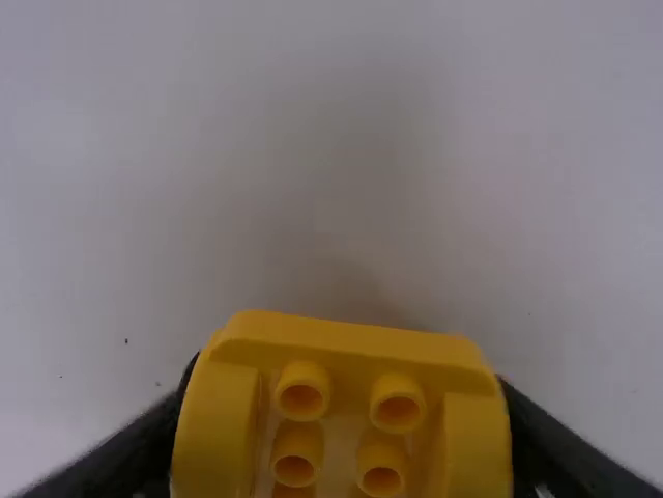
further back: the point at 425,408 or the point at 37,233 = point at 37,233
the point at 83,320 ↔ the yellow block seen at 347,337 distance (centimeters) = 8.2
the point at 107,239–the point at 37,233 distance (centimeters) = 1.9
